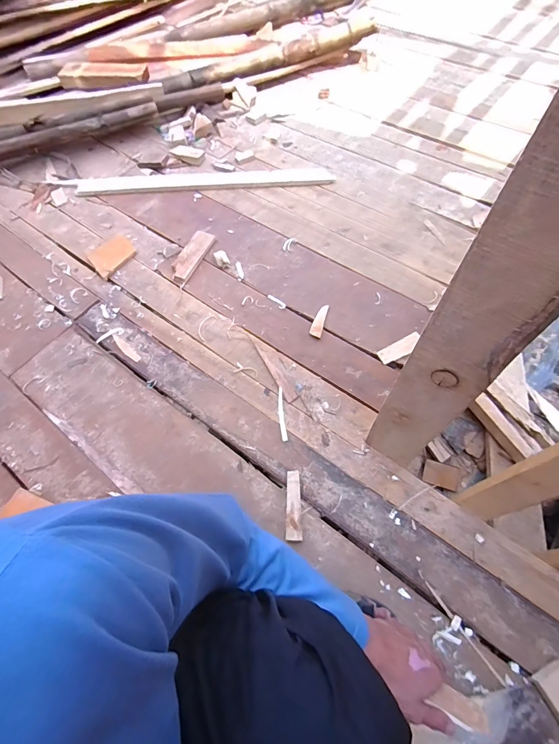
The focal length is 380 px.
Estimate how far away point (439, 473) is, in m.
1.044
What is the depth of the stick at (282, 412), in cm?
79.8
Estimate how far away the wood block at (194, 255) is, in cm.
102.7
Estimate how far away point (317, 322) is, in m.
0.900
